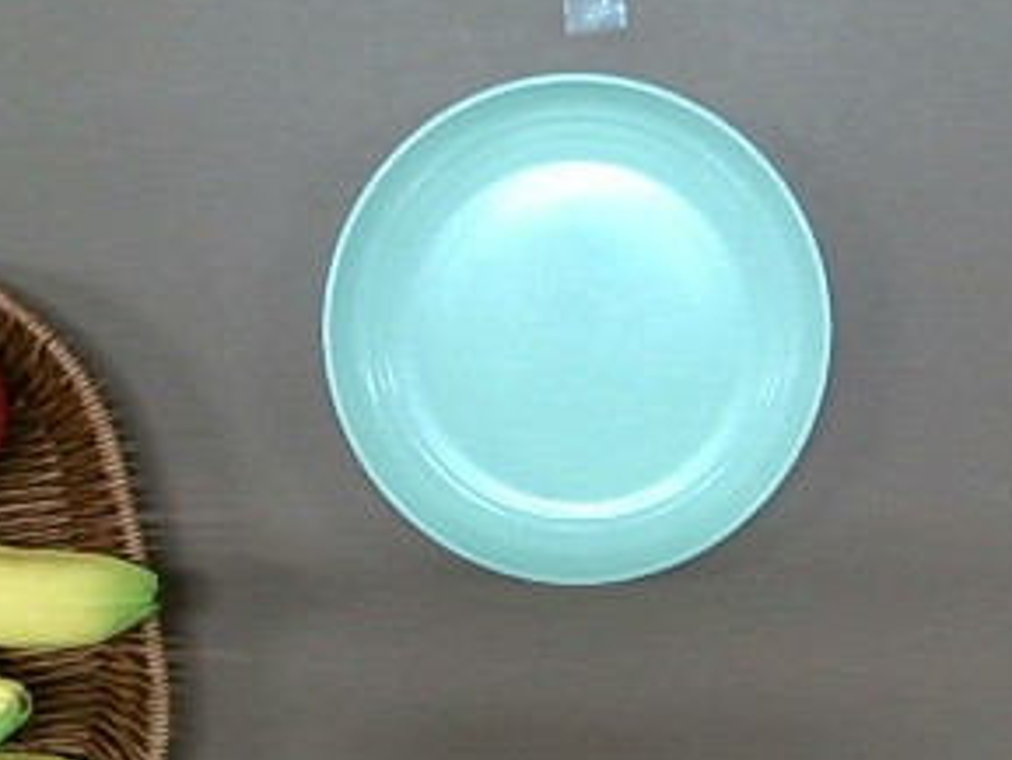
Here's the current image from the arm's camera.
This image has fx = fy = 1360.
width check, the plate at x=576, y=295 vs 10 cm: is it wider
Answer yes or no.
Yes.
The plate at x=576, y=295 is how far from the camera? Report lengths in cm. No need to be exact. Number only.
54
